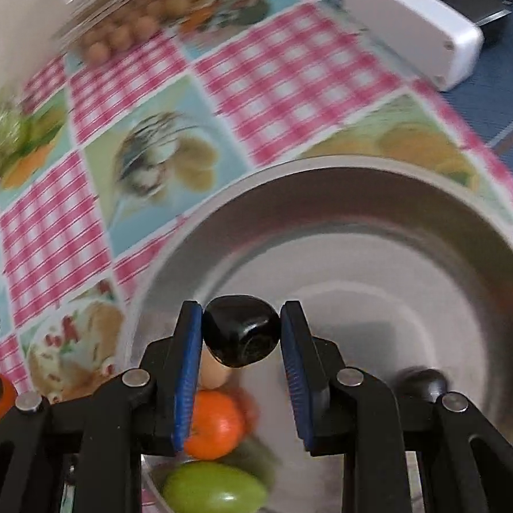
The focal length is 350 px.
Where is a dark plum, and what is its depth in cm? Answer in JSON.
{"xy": [241, 337], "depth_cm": 11.5}
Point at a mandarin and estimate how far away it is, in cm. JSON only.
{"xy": [212, 424], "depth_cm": 15.7}
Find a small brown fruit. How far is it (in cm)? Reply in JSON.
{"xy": [212, 375], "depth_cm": 17.8}
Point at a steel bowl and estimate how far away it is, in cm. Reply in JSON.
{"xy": [498, 252], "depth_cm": 14.1}
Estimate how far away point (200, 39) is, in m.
0.291
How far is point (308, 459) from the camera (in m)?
0.162
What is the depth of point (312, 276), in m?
0.196
